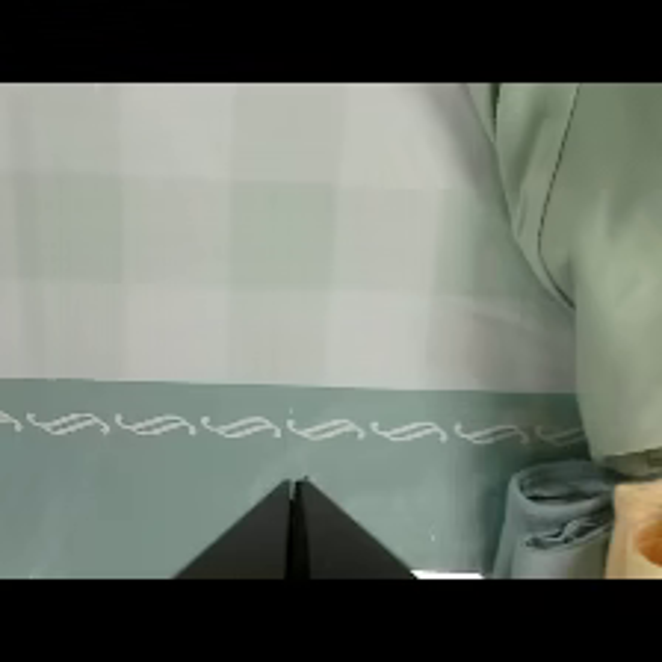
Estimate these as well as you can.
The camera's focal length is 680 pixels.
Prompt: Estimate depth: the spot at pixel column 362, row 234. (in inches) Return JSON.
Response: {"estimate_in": 11.1}

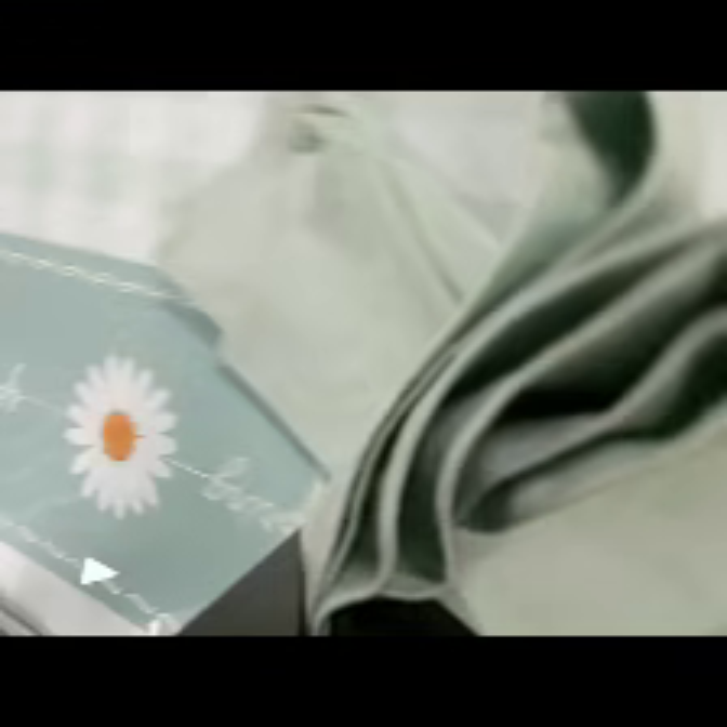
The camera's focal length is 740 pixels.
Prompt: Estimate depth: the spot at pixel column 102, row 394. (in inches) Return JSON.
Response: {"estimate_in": 23.3}

